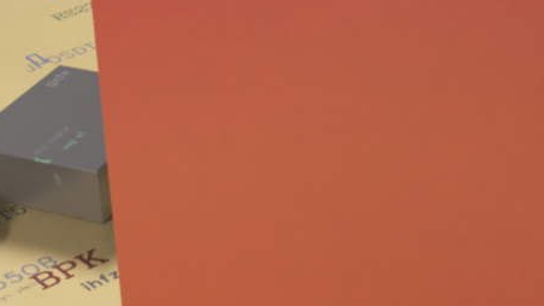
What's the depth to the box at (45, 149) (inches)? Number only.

27.7

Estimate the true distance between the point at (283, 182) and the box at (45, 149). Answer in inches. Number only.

7.0

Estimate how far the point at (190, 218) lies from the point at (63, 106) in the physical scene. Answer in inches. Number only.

7.1

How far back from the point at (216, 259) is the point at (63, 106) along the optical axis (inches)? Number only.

6.0

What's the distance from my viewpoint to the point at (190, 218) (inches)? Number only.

22.8

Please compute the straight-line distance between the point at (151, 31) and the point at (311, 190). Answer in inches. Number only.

3.2

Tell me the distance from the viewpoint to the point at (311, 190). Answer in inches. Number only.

22.2

